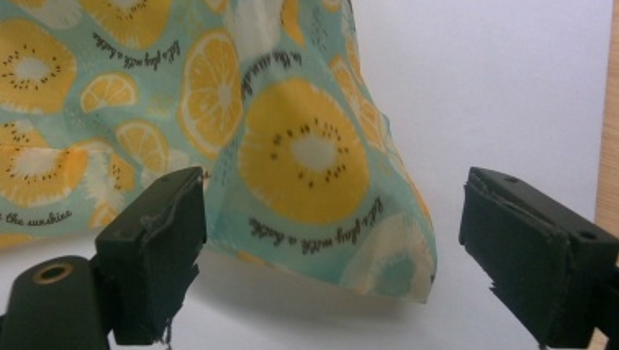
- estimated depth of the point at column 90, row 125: 0.195 metres.
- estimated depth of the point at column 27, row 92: 0.194 metres.
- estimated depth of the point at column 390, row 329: 0.169 metres.
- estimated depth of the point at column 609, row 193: 0.209 metres.
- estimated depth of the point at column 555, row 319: 0.069 metres.
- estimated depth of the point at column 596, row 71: 0.242 metres.
